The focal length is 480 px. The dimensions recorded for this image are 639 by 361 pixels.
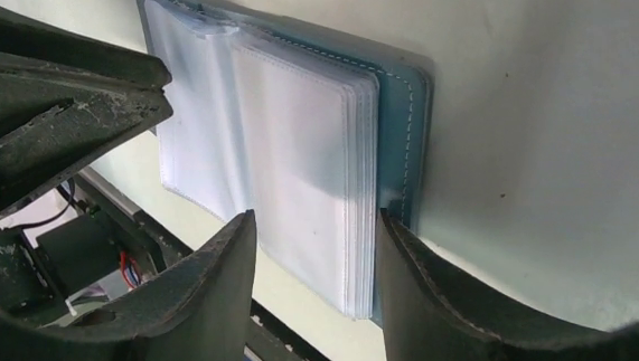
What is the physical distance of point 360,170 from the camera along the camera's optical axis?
0.14 m

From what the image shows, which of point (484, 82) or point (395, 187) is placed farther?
point (395, 187)

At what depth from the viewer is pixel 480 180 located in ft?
0.41

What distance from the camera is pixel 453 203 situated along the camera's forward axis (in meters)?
0.13

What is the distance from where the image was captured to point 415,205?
0.14 metres

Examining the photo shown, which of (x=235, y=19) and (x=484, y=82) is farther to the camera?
(x=235, y=19)

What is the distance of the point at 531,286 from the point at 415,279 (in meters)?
0.05

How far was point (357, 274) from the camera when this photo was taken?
0.543ft

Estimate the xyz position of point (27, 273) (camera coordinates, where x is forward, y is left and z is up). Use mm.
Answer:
(394, 239, -76)

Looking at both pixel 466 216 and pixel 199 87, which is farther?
pixel 199 87

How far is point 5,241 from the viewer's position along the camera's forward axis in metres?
0.40

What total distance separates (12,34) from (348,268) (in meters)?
0.16

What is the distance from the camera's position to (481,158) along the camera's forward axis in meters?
0.12

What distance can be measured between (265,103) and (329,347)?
135 millimetres

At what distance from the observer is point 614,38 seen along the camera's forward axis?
0.09m

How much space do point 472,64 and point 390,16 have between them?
26mm

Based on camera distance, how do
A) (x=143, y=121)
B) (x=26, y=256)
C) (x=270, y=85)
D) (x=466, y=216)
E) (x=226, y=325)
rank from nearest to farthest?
(x=226, y=325), (x=466, y=216), (x=270, y=85), (x=143, y=121), (x=26, y=256)

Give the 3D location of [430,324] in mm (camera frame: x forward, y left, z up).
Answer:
(78, -18, -23)

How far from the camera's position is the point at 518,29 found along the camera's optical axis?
99 millimetres

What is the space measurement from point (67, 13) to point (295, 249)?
243mm

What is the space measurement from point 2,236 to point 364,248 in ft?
1.22

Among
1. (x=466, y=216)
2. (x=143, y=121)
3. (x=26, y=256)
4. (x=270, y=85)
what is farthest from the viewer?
(x=26, y=256)

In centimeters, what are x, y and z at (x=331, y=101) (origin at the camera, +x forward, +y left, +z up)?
(13.5, -0.3, 2.2)
